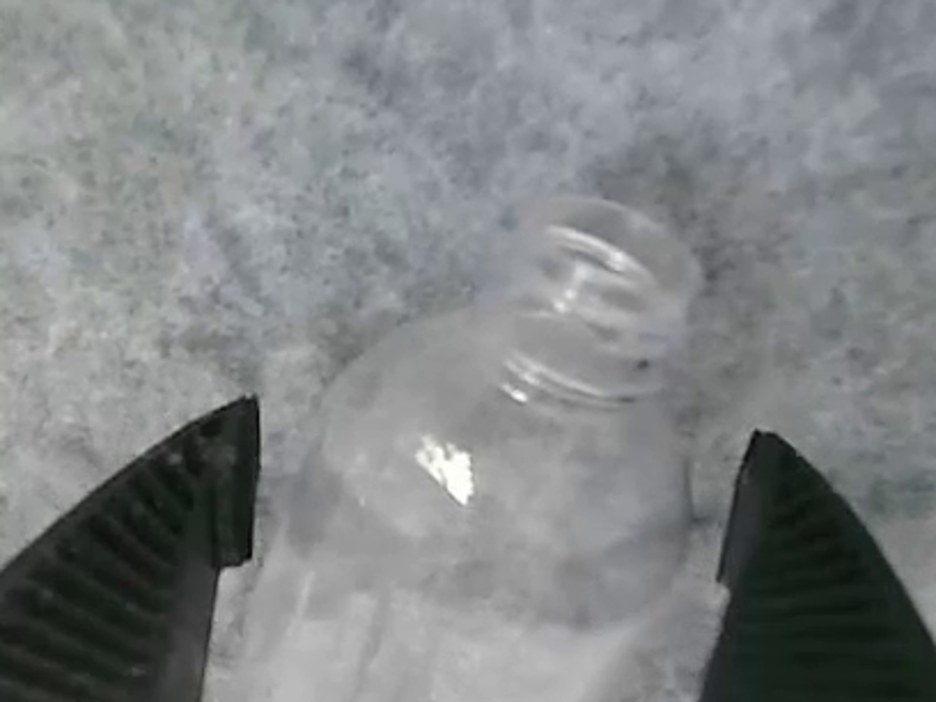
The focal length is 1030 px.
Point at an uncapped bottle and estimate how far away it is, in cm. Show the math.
Pixel: (496, 526)
Edge pixels: (300, 475), (658, 605)
Size in the image = √((658 - 300)² + (605 - 475)²) = 381 px
Real size ≈ 5.1 cm
Depth = focal length · real size / size in the image = 1030 · 5.1 / 381 = 13.8 cm
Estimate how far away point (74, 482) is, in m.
0.14
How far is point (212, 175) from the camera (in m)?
0.12
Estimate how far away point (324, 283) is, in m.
0.13
